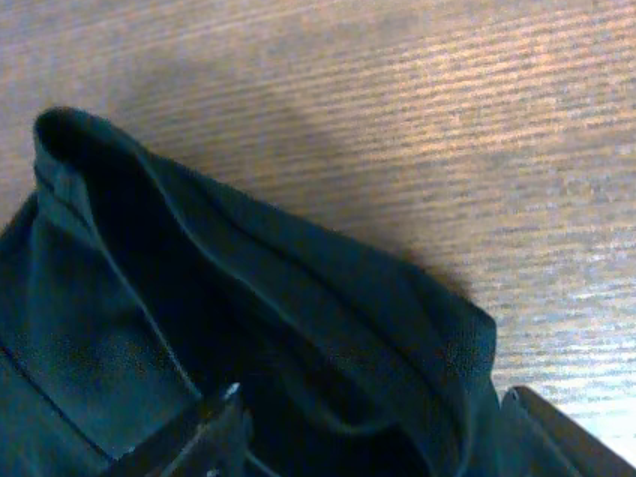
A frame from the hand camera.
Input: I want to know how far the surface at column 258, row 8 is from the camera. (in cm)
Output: ~14.7 cm
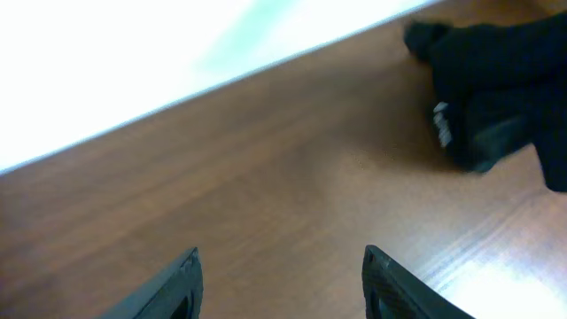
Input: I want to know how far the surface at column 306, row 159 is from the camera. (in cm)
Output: ~42.4 cm
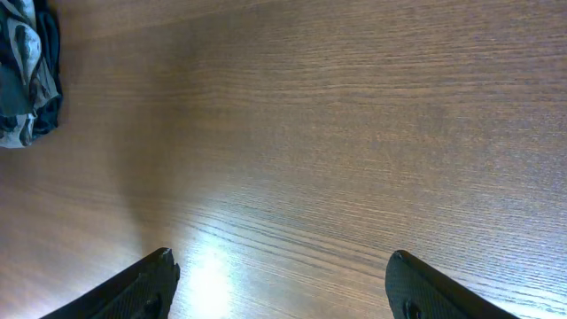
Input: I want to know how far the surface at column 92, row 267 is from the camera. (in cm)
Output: ~50.2 cm
